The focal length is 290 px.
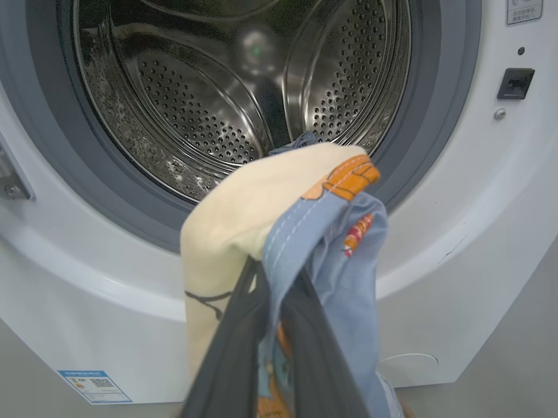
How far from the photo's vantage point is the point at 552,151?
219mm

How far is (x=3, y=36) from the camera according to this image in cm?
17.1

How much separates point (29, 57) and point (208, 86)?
406mm

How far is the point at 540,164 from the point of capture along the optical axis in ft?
0.74

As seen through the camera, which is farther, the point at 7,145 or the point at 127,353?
the point at 127,353

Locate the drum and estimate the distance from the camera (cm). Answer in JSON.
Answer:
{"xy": [190, 105], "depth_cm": 58.7}

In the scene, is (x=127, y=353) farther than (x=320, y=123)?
No

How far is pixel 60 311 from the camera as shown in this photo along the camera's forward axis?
297mm

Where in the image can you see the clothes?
(329,249)

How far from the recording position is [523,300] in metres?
0.57

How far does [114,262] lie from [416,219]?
0.987 feet

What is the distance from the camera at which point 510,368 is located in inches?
18.50

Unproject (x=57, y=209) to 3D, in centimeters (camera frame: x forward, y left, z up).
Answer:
(24.9, 19.5, -0.1)

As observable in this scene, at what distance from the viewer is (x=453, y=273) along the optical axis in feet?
0.97

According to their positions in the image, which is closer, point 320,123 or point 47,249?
point 47,249

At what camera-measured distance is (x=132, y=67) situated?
1.747 feet

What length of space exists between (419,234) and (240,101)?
43.5cm

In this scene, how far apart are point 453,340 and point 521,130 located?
0.28 m

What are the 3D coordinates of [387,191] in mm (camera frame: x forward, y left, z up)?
(254, -96, 15)
